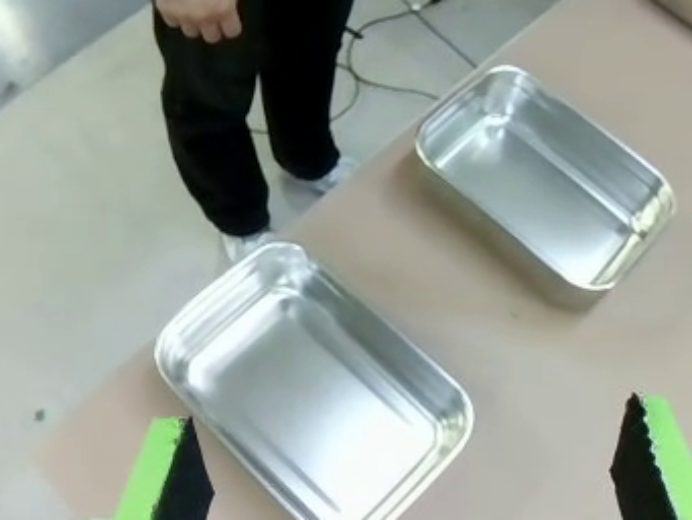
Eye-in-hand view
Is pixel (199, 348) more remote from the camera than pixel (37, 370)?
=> No
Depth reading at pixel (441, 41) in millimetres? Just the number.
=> 1821
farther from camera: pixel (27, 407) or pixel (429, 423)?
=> pixel (27, 407)
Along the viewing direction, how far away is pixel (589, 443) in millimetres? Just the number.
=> 489
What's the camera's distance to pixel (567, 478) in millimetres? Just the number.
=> 478
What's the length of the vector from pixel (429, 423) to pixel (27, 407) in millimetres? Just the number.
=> 1147
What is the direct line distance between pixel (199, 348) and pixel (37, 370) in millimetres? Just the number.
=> 1076
